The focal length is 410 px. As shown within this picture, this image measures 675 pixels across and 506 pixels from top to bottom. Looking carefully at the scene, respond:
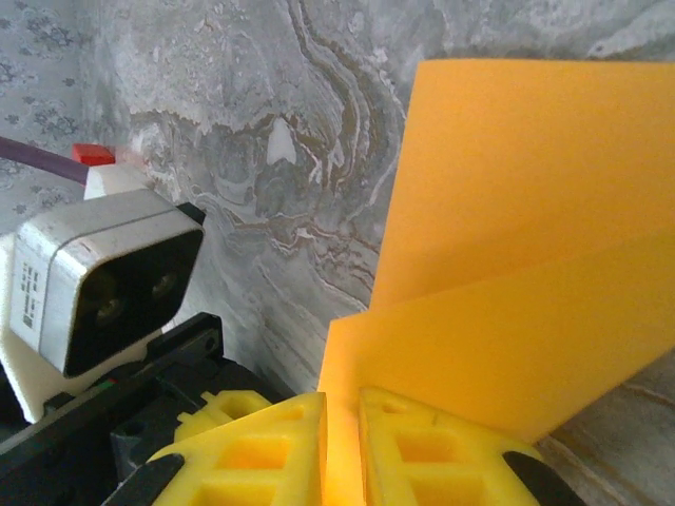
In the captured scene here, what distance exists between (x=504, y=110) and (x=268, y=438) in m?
0.077

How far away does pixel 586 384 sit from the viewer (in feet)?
0.216

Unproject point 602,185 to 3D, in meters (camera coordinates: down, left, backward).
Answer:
(-0.012, -0.045, -0.070)

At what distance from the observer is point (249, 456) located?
0.239ft

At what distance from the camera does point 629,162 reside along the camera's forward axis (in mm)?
67

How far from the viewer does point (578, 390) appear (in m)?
0.067

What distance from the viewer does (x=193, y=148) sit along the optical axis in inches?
9.17

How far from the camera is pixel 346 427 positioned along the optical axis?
99mm

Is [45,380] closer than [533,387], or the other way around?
[533,387]

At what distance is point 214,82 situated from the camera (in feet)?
0.668

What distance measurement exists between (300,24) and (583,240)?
119 mm

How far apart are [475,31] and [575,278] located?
2.40 inches

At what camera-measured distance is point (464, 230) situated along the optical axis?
0.091 meters

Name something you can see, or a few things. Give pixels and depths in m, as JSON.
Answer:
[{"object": "paper", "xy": [527, 242], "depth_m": 0.080}]

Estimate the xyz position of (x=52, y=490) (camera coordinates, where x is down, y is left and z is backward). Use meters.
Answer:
(0.065, 0.079, -0.113)

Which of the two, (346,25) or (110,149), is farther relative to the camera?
(110,149)

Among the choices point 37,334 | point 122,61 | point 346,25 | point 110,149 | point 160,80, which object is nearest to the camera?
point 37,334
